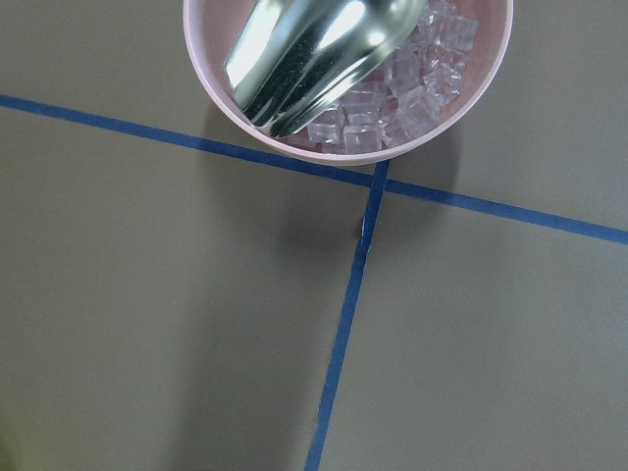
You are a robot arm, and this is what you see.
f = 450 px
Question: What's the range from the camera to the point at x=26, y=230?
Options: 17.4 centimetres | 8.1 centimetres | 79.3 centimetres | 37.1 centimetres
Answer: 37.1 centimetres

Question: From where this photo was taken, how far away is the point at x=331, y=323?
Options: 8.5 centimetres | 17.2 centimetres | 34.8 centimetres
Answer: 34.8 centimetres

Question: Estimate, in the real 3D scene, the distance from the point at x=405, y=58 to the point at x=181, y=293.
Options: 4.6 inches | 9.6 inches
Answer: 9.6 inches

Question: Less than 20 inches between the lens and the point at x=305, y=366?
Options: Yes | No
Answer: Yes

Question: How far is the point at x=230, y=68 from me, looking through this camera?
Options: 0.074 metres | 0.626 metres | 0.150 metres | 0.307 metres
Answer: 0.307 metres

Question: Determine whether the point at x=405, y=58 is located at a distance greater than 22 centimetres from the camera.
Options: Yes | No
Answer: Yes

